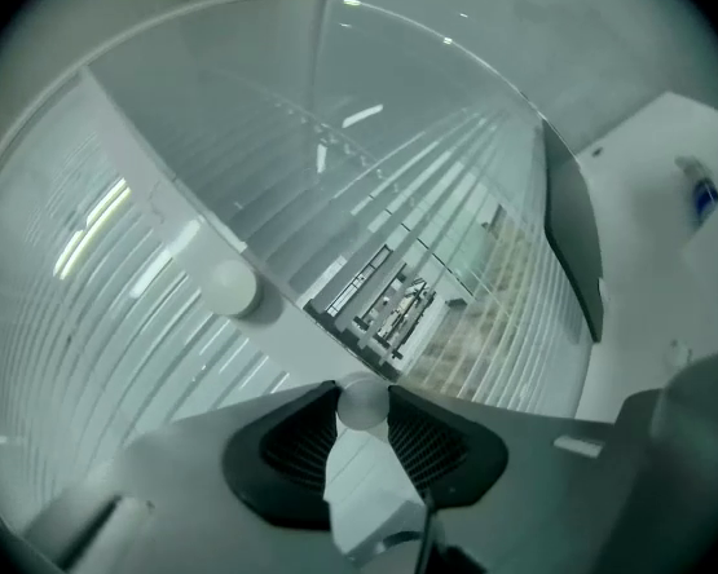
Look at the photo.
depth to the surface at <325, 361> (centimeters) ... 11
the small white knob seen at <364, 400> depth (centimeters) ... 10
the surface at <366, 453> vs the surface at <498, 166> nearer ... surface at <366, 453>
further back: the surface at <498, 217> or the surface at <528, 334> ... surface at <498, 217>
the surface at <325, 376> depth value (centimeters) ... 11
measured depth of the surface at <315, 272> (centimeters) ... 14
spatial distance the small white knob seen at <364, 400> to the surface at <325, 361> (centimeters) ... 3
